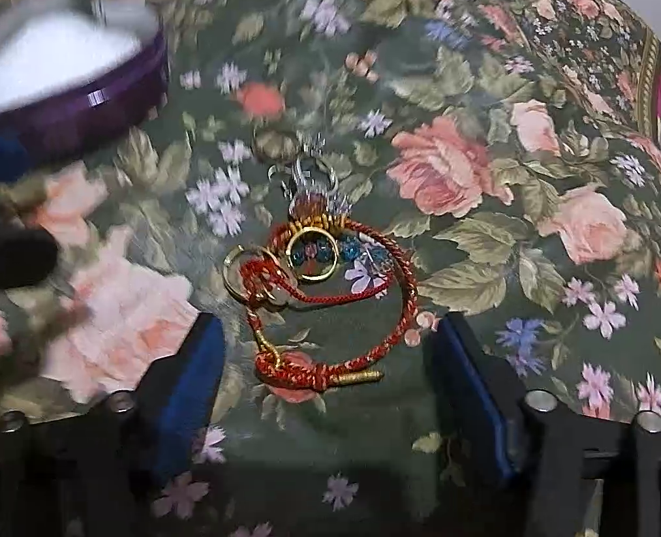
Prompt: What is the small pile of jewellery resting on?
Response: The jewellery is resting on a flower-patterned cloth or cover.

Prompt: The surface at (113, 57) — depth? Use centimeters. Return JSON.
Response: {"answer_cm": 13.1}

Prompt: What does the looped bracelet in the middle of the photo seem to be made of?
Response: It seems to be made of braided cord.

Prompt: Which is further off, the surface at (537, 492) or the surface at (2, 396)? Return JSON.
Response: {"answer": "surface at (2, 396)"}

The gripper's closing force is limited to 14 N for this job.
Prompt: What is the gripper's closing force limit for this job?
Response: 14 N

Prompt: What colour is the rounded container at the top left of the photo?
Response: Purple

